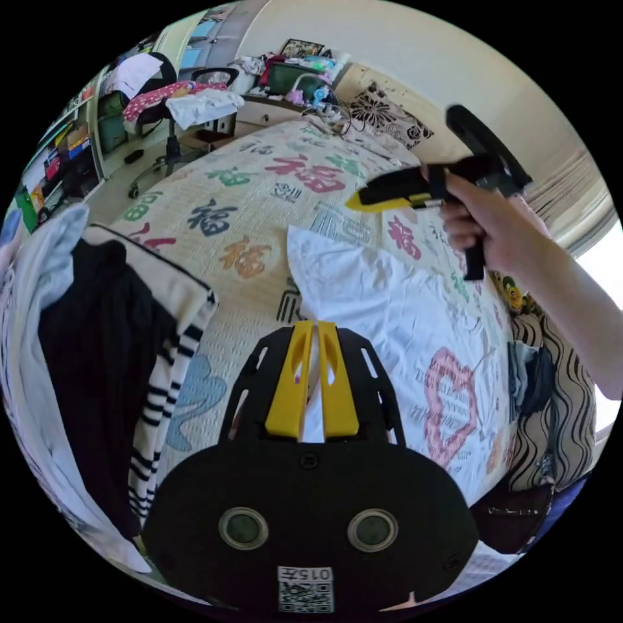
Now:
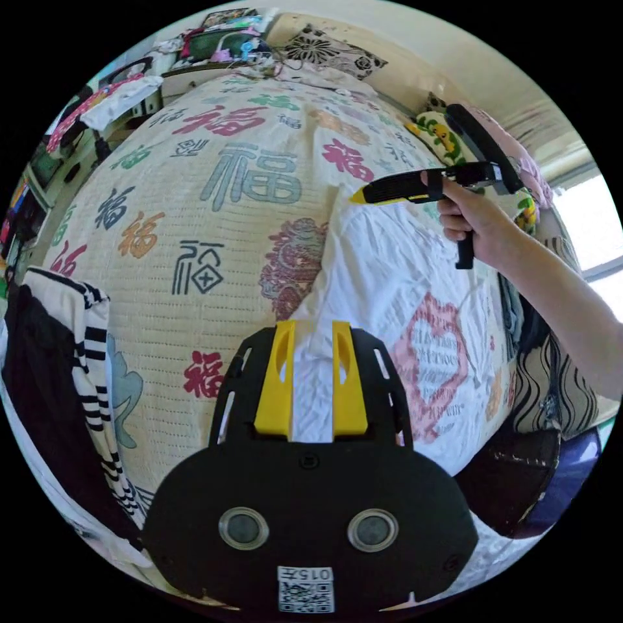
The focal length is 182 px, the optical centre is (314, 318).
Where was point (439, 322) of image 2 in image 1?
[458, 380]
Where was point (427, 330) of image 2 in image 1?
[450, 385]
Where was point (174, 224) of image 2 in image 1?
[282, 261]
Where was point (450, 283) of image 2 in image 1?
[469, 349]
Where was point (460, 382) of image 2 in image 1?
[469, 432]
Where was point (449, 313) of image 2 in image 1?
[466, 374]
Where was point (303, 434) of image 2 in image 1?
hidden
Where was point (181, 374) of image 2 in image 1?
hidden
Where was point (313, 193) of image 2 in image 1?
[381, 265]
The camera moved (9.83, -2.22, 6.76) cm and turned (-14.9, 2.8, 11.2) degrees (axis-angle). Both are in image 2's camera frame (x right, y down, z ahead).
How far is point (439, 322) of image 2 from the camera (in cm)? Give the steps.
Match in image 1: (458, 380)
Lens distortion: too large to triangulate
Depth ≈ 32.4 cm
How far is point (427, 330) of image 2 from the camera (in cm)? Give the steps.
Match in image 1: (450, 385)
Lens distortion: too large to triangulate
Depth ≈ 30.7 cm
